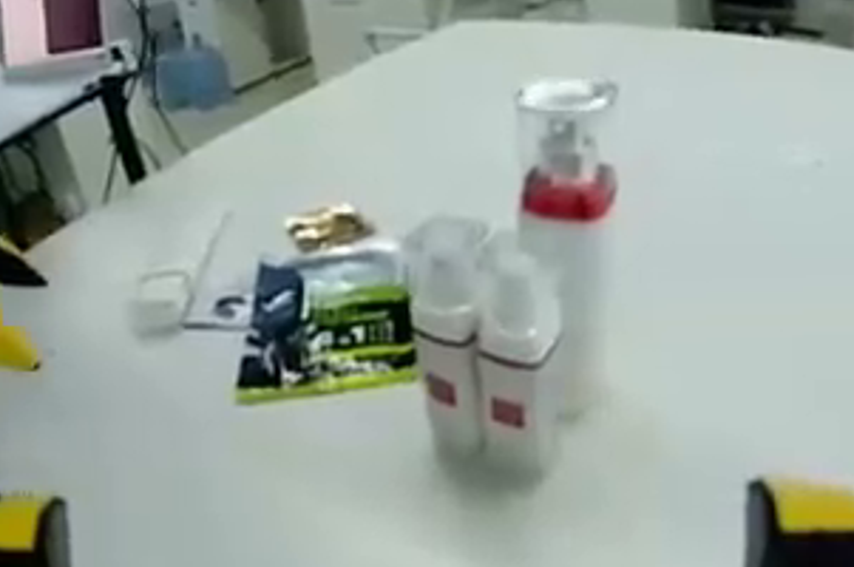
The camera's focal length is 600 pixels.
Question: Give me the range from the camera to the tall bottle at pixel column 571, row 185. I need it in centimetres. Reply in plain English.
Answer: Looking through the camera, the tall bottle at pixel column 571, row 185 is about 23.3cm away.

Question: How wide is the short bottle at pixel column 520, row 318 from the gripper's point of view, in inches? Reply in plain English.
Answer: To fit around the short bottle at pixel column 520, row 318, the fingers should spread 1.2in.

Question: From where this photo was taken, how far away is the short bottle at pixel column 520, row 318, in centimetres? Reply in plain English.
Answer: From the lens, the short bottle at pixel column 520, row 318 is about 21.7cm away.

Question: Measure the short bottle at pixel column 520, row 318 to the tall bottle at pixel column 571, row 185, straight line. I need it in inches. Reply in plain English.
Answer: Measured point to point, the short bottle at pixel column 520, row 318 and the tall bottle at pixel column 571, row 185 are 2.3in apart.

